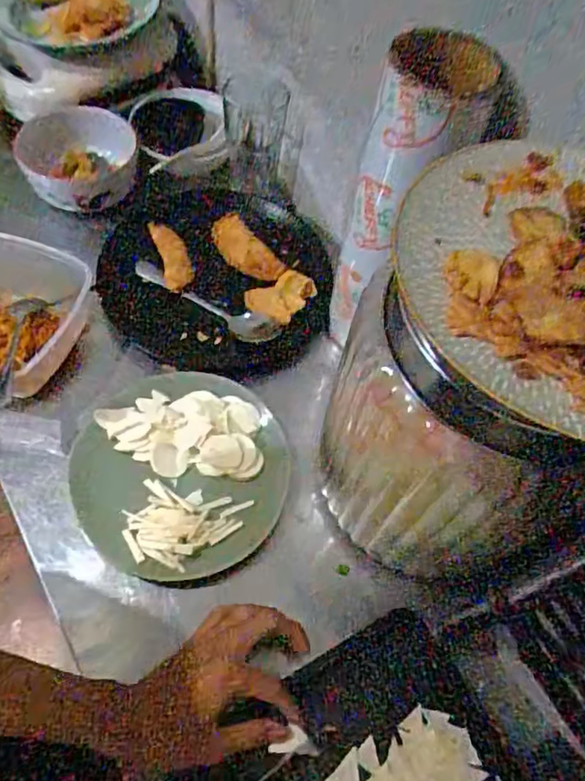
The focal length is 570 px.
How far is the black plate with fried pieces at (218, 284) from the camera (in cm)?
68.8
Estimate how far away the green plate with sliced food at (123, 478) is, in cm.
54.7
